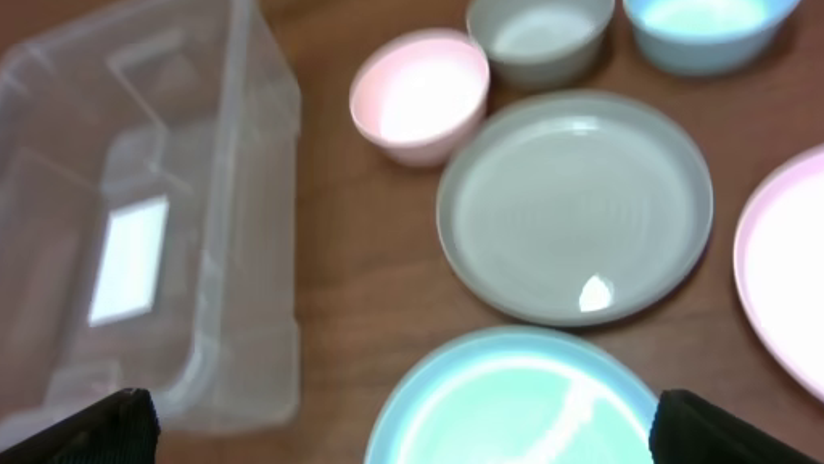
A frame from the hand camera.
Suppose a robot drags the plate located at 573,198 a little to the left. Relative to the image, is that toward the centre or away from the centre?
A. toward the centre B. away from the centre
A
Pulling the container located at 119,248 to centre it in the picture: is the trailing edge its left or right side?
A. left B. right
A
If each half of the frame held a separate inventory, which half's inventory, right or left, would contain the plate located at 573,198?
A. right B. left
A
